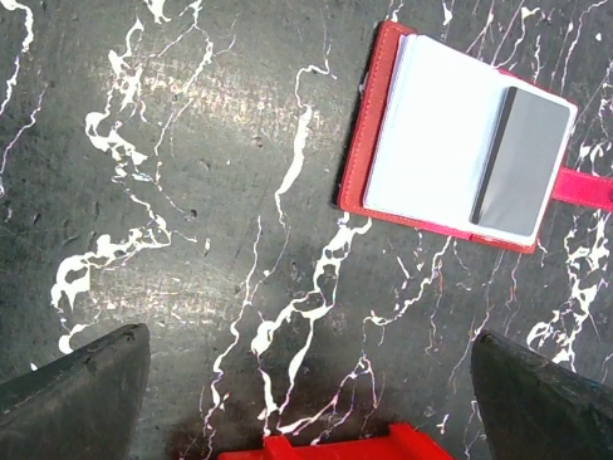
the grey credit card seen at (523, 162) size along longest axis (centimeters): 8.5
